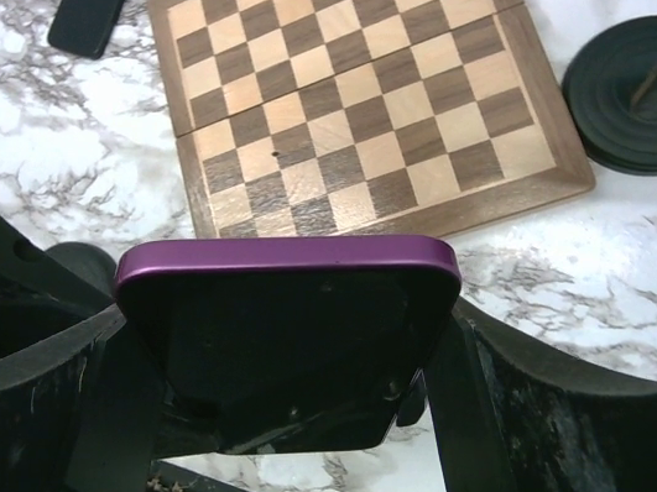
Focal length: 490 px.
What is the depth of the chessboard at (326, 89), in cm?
38.0
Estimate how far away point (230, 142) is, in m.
0.393
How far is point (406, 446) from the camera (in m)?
0.349
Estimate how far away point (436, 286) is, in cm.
9.9
